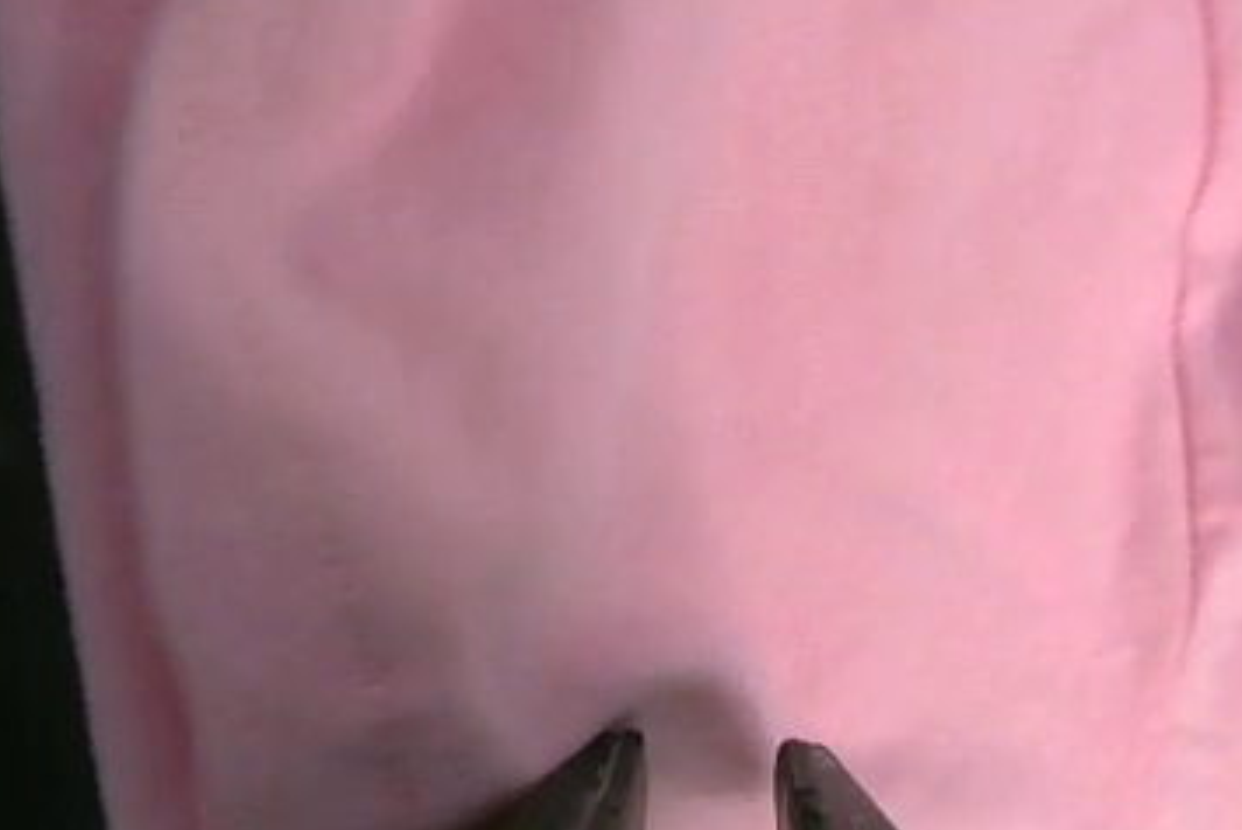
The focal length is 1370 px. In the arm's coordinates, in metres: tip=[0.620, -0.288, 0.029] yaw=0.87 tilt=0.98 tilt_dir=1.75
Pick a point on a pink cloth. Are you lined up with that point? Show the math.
Pink cloth: pixel (722, 260)
Where the gripper would land if lowered vertically: (673, 759)
Gap right in the picture ≈ 0.007 m
Gap up in the picture ≈ 0.054 m
Picture right, in the arm's axes = (cos(yaw), sin(yaw)) = (cos(0.87), sin(0.87)) = (0.645, 0.764)
Picture up, in the arm's axes = (-sin(yaw), cos(yaw)) = (-0.764, 0.645)
Move = gap right * picture right + gap up * picture up = 0.007 * (0.645, 0.764) + 0.054 * (-0.764, 0.645) = (-0.037, 0.040) m
New position = tip + move = (0.620, -0.288) + (-0.037, 0.040) = (0.583, -0.248) m
Distance to move = sqrt((-0.037)^2 + 0.040^2) = 0.054 m
Lined up (within 0.02 m)? 0.054 >= 0.02, so no
